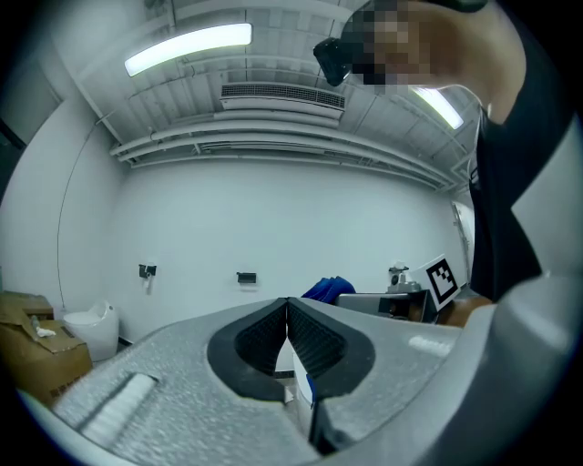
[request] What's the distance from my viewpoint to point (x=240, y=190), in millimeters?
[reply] 1507 mm
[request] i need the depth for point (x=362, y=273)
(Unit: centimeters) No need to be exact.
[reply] 138 cm
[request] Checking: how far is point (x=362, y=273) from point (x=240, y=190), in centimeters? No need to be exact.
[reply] 166 cm
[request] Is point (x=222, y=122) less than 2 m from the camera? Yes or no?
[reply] yes
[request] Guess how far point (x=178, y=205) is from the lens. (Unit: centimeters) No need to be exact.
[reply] 137 cm
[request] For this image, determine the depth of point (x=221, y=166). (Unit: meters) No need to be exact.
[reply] 1.58 m
